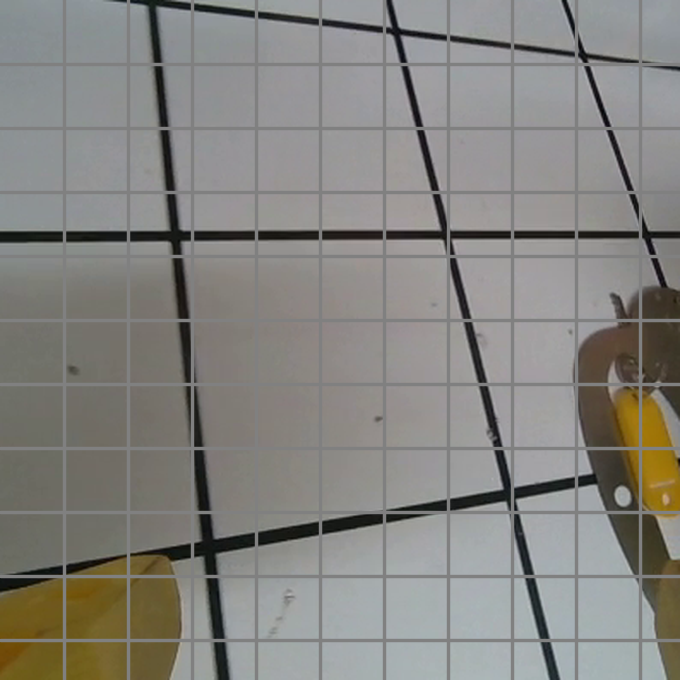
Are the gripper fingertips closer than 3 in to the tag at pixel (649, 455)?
no

